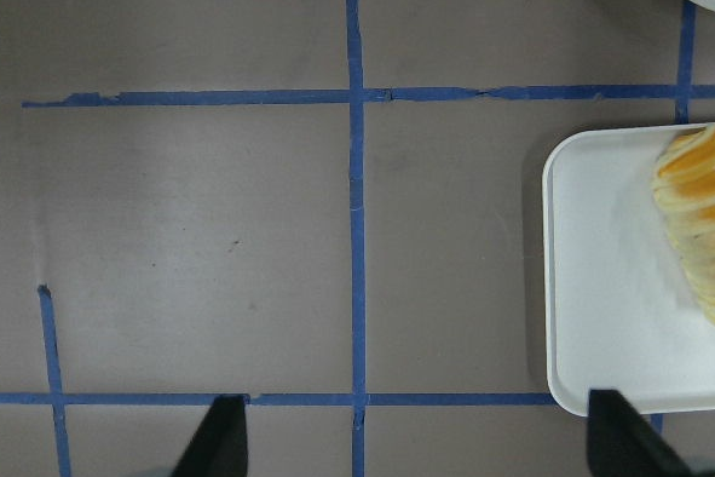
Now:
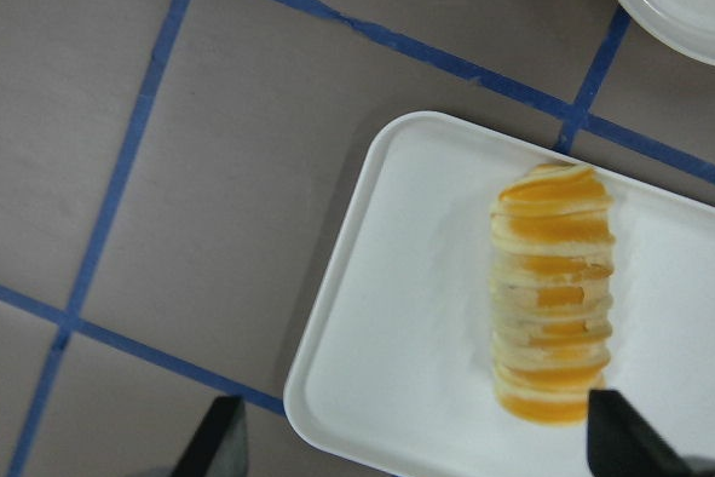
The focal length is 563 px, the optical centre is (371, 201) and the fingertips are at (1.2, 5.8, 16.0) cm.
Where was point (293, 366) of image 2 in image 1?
[547, 362]
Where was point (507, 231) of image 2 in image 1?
[676, 197]
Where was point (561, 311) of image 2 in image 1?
out of view
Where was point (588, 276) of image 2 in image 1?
out of view
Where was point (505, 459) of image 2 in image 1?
out of view
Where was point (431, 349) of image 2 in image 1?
[642, 307]
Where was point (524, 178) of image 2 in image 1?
[674, 154]
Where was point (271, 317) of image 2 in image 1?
[512, 333]
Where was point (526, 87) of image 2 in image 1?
[638, 86]
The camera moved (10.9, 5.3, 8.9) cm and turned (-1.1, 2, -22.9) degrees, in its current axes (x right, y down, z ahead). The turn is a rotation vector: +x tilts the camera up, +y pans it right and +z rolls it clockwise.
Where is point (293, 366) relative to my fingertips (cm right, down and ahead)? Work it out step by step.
In image 1: (547, 362)
Lens distortion: small
Without the rotation = (547, 362) rotated by (1.1, -2, 22.9) degrees = (452, 400)
Disparity in x = 452 - 293 = 159 px
Pixels from centre = 452 - 371 = 81 px
Depth = (focal length * move right - pixels from centre * move ahead) / disparity = (563 * 10.9 - 81 * 8.9) / 159 = (6136.7 - 720.9) / 159 = 5415.8 / 159 = 34.1 cm
Right of the camera = (x - centre x) * depth / focal length = (293 - 371) * 34.1 / 563 = -4.7 cm
Down from the camera = (y - centre y) * depth / focal length = (366 - 201) * 34.1 / 563 = 10.0 cm
Offset = (right, down, depth) - fingertips = (-4.7, 10.0, 34.1) - (1.2, 5.8, 16.0) = (-5.9, 4.2, 18.1) cm
Would closing now pinch that exact spot? no
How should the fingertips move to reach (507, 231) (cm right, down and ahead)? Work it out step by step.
In image 1: (676, 197)
Lens distortion: small
Without the rotation = (676, 197) rotated by (1.1, -2, 22.9) degrees = (631, 300)
Disparity in x = 631 - 507 = 124 px
Pixels from centre = 631 - 371 = 260 px
Depth = (focal length * move right - pixels from centre * move ahead) / disparity = (563 * 10.9 - 260 * 8.9) / 124 = (6136.7 - 2314) / 124 = 3822.7 / 124 = 30.8 cm
Right of the camera = (x - centre x) * depth / focal length = (507 - 371) * 30.8 / 563 = 7.4 cm
Down from the camera = (y - centre y) * depth / focal length = (231 - 201) * 30.8 / 563 = 1.6 cm
Offset = (right, down, depth) - fingertips = (7.4, 1.6, 30.8) - (1.2, 5.8, 16.0) = (6.2, -4.2, 14.8) cm
Would closing now pinch that exact spot? no
